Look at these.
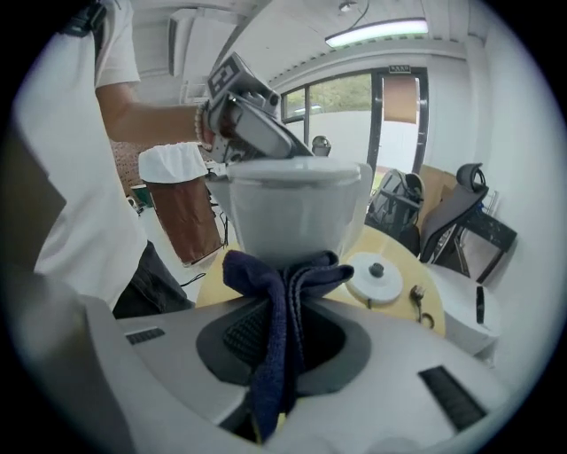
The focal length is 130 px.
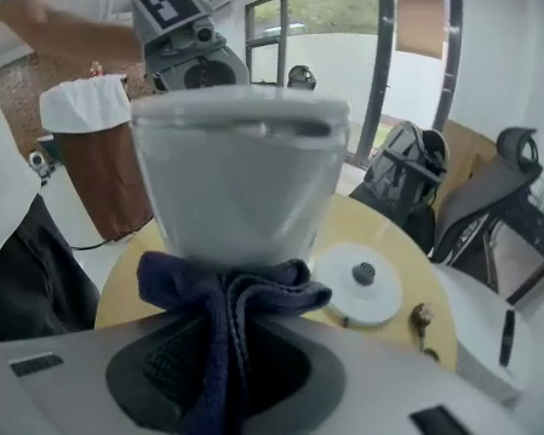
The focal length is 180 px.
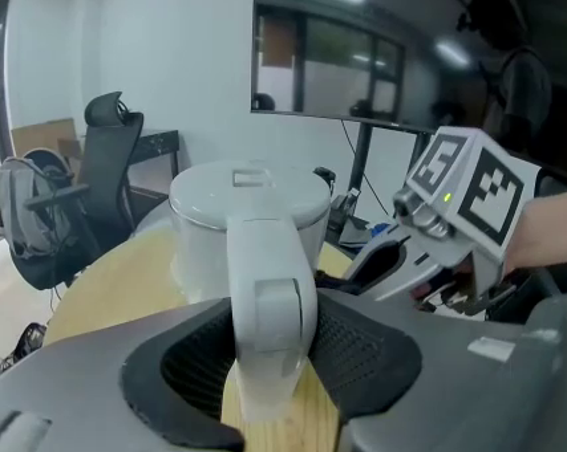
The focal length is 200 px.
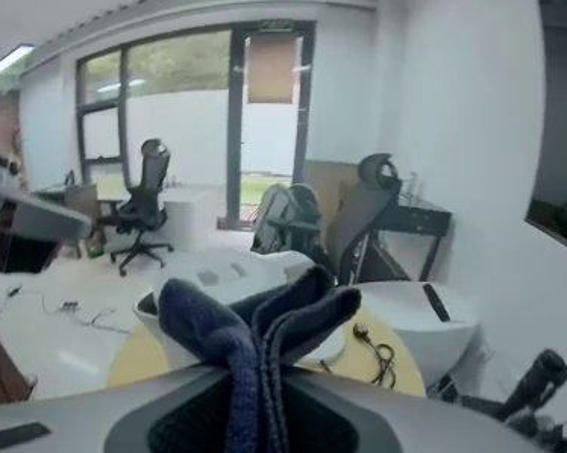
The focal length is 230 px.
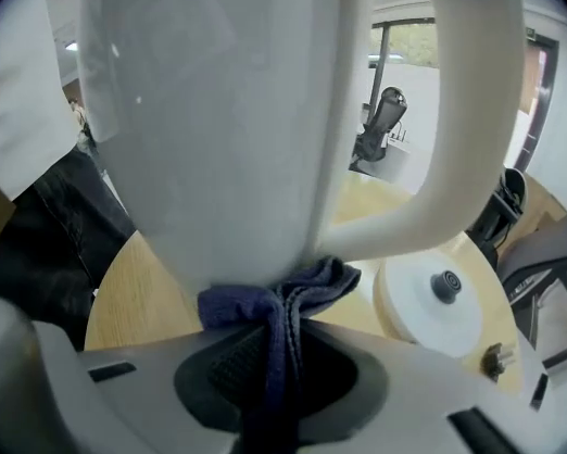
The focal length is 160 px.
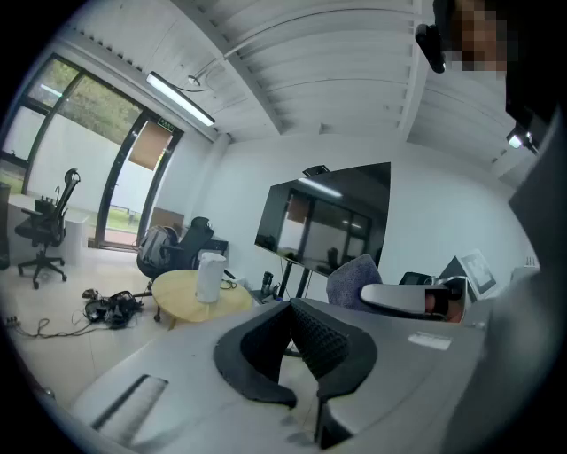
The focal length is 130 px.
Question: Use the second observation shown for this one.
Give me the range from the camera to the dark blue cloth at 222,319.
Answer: 8.5 cm

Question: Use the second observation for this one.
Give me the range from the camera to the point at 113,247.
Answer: 94.4 cm

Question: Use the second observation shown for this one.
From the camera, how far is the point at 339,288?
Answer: 24.9 cm

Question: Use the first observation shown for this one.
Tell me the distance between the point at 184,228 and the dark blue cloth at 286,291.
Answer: 109.9 cm

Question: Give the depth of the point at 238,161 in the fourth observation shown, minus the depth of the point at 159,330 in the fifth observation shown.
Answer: 256.1 cm

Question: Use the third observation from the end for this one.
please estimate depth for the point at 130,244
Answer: 197.9 cm

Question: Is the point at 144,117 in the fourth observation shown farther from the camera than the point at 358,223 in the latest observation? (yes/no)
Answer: yes

